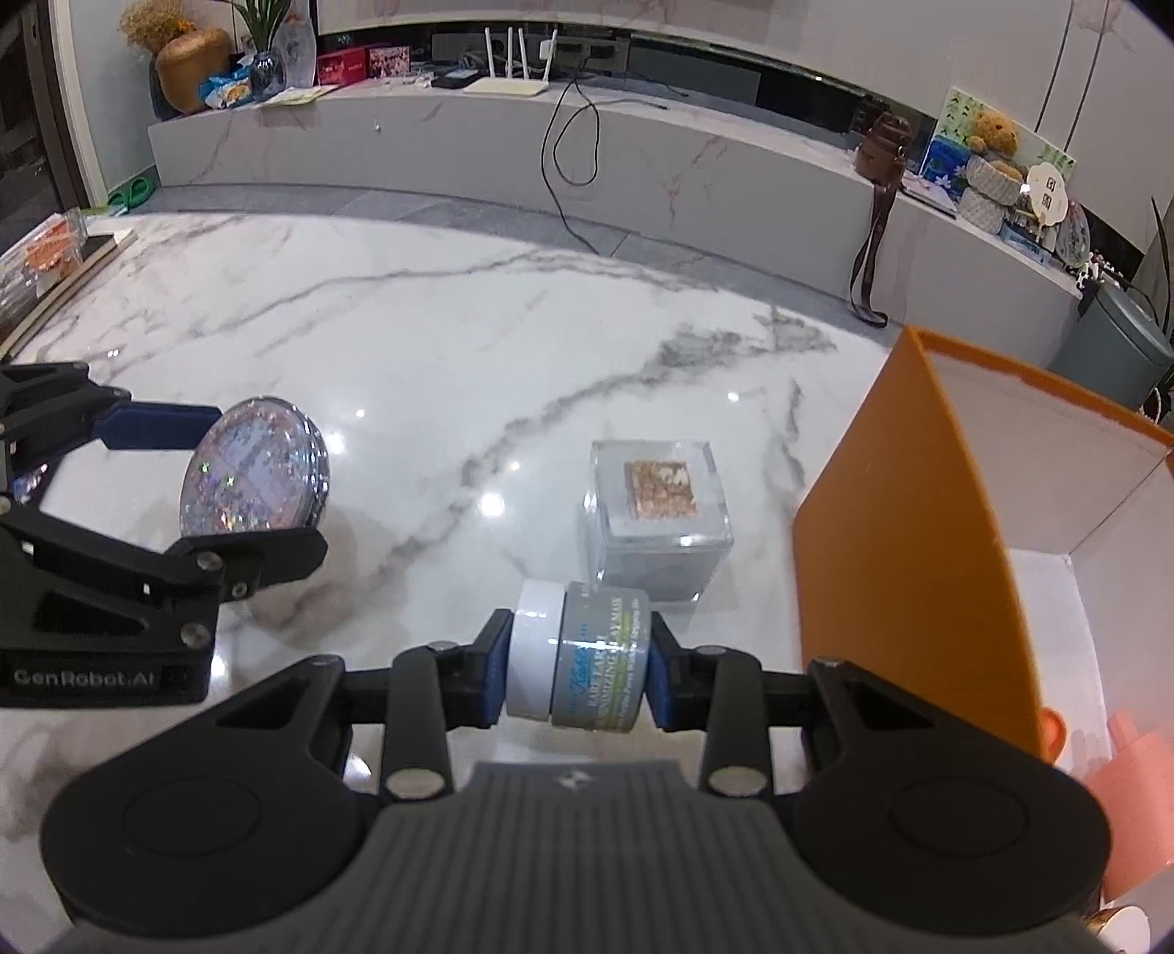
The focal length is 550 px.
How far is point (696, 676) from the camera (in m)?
0.10
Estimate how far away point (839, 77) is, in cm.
90.8
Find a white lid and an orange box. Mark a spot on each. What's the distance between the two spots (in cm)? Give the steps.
White lid: at (536, 634), depth ≈ 11.4 cm
Orange box: at (984, 534), depth ≈ 10.5 cm
Gap in the image plane ≈ 10.7 cm
Depth gap = 11.4 − 10.5 = 0.9 cm
Straight-line distance = √(gap in the image plane² + depth gap²) = √(10.7² + 0.9²) = 10.7 cm
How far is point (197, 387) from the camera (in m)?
0.27
